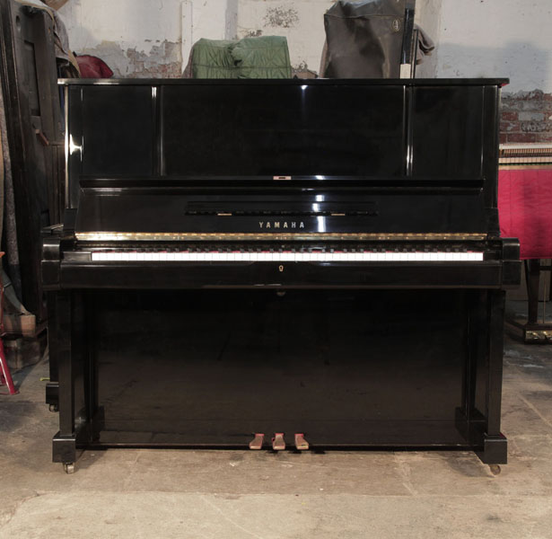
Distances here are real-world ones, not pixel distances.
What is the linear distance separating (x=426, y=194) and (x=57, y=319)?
1.48 meters

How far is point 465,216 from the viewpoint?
7.70 feet

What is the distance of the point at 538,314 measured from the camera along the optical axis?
5.13 meters

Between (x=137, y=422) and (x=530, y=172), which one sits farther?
(x=530, y=172)

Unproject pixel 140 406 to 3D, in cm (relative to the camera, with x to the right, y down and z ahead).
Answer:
(-56, 57, 258)

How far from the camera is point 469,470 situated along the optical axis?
2.47m

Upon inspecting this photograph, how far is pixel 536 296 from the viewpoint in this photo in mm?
4285

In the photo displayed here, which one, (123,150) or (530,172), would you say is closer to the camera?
(123,150)

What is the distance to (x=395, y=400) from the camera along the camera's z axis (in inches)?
101

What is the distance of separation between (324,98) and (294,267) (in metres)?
0.75

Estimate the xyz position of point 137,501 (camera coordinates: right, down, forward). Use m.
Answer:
(-0.49, 0.82, 2.20)

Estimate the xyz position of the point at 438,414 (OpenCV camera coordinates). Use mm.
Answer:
(671, 599, 2572)

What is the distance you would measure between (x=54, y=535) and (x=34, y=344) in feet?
6.75

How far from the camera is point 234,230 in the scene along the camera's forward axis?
231 cm

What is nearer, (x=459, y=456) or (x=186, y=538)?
(x=186, y=538)

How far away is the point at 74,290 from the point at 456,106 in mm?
1668

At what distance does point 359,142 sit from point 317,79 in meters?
0.30

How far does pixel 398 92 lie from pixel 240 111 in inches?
25.2

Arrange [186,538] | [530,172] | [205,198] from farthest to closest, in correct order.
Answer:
[530,172] → [205,198] → [186,538]

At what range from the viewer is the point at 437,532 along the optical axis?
202 cm

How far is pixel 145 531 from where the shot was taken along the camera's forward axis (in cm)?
202

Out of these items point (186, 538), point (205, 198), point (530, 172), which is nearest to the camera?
point (186, 538)

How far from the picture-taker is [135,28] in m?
5.29
